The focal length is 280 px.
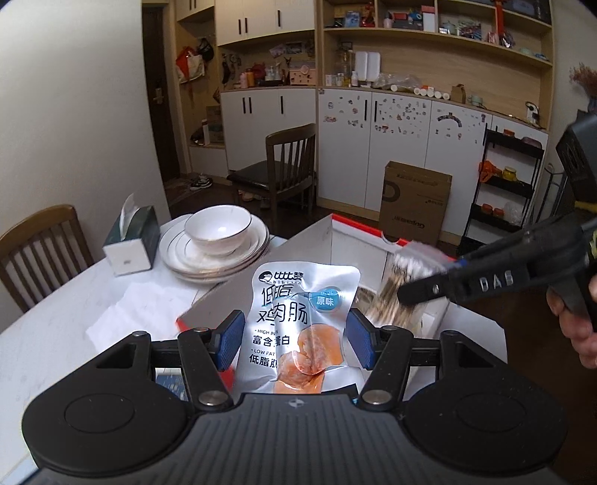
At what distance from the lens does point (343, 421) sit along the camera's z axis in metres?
0.049

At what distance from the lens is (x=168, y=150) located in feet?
9.080

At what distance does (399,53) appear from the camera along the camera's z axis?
1570 mm

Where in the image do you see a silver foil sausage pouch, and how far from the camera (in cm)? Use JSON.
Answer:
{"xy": [295, 317], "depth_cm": 15.5}

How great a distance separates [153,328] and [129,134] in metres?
1.043

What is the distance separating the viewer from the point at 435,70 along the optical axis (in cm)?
149.7

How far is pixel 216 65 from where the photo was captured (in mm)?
2294

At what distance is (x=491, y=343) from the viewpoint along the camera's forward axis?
0.325 m

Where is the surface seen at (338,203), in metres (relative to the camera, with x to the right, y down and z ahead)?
(0.339, -0.355, 2.182)

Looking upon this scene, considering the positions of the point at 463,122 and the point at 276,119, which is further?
the point at 276,119

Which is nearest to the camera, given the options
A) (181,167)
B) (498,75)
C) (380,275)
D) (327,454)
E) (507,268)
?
(327,454)

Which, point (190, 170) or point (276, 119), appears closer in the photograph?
point (276, 119)

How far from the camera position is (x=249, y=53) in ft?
7.199

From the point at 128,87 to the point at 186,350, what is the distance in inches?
51.48

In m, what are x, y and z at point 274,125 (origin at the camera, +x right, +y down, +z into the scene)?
(-0.176, -1.005, 2.120)

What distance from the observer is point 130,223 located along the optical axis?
482 mm

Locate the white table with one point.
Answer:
[56,317]

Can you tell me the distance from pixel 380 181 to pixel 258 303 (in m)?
1.906

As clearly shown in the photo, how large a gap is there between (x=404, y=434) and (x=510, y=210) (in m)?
1.918
